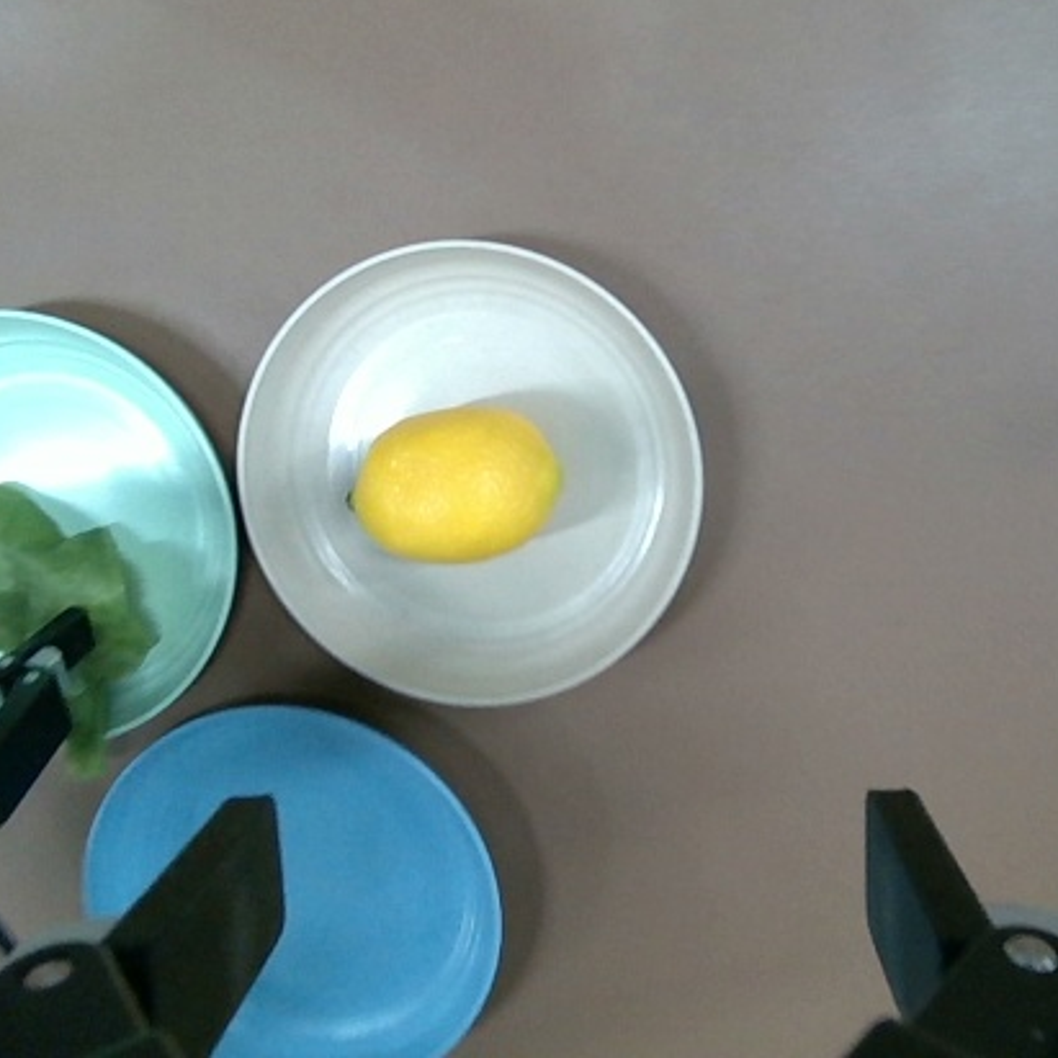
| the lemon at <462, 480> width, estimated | 3.2 inches. |
